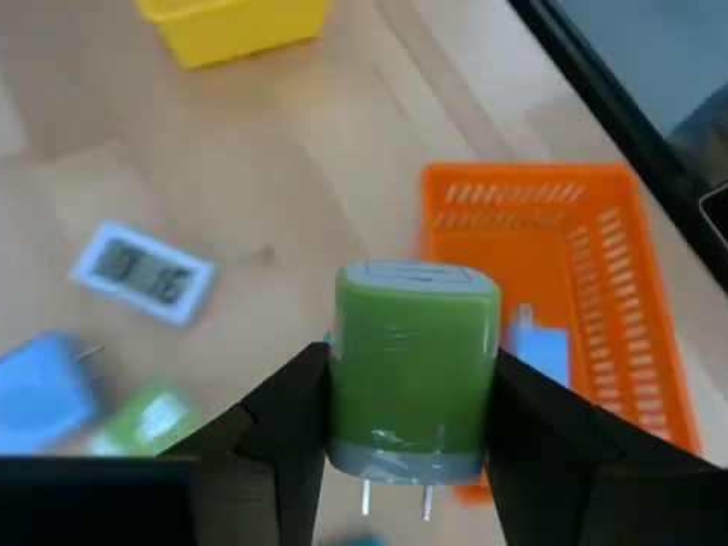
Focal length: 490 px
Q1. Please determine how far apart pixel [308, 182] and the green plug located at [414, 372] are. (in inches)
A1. Looks like 8.9in.

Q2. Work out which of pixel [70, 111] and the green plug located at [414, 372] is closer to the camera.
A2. Closer: the green plug located at [414, 372]

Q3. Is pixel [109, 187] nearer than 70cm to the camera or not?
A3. Yes.

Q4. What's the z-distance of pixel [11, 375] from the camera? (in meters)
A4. 0.217m or so.

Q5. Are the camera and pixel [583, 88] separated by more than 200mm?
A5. Yes.

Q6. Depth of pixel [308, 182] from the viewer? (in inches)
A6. Estimated at 11.6in.

